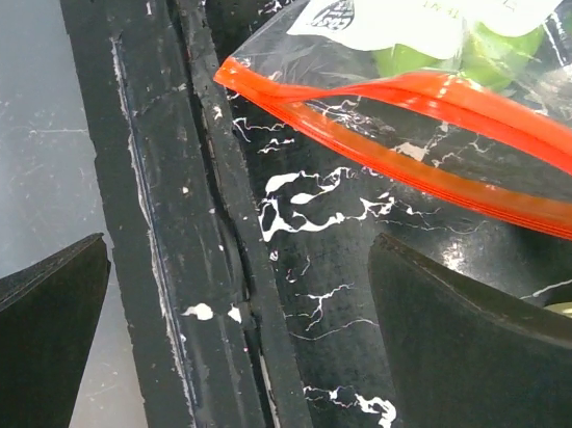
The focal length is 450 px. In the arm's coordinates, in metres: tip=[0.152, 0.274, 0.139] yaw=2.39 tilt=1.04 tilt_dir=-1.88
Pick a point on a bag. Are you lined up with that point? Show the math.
Bag: at (473, 58)
Going straight down, the gripper lands at: (372, 219)
Error right in the image: about 0.067 m
Error up in the image: about 0.056 m
Image right, in the arm's axes = (cos(yaw), sin(yaw)) = (cos(2.39), sin(2.39)) = (-0.731, 0.683)
Image up, in the arm's axes = (-sin(yaw), cos(yaw)) = (-0.683, -0.731)
Move = error right * image right + error up * image up = 0.067 * (-0.731, 0.683) + 0.056 * (-0.683, -0.731) = (-0.087, 0.005) m
Goal = tip + move = (0.152, 0.274) + (-0.087, 0.005) = (0.065, 0.279) m
Length of the move = sqrt((-0.087)^2 + 0.005^2) = 0.087 m
Lined up (within 0.02 m)? 0.087 >= 0.02, so no
